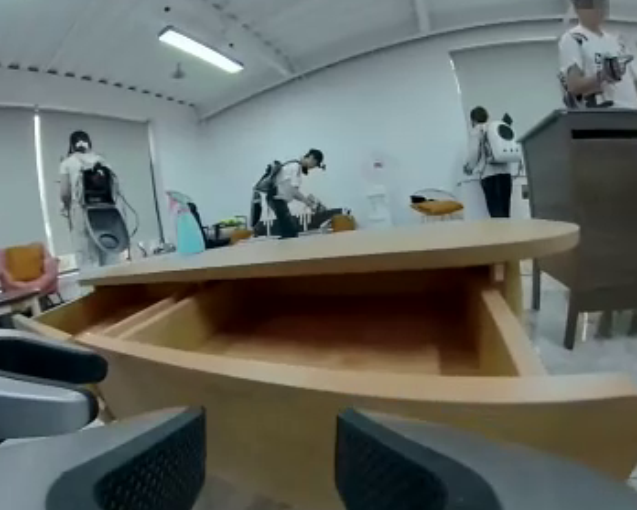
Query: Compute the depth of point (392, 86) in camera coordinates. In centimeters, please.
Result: Approximately 328.9 cm
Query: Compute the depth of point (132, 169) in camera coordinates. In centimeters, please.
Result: Approximately 334.2 cm
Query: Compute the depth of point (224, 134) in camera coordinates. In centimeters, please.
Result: Approximately 424.6 cm
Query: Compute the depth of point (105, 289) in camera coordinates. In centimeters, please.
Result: Approximately 50.7 cm
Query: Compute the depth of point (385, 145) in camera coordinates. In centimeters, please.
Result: Approximately 344.2 cm
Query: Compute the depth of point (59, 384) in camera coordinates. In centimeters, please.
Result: Approximately 10.5 cm
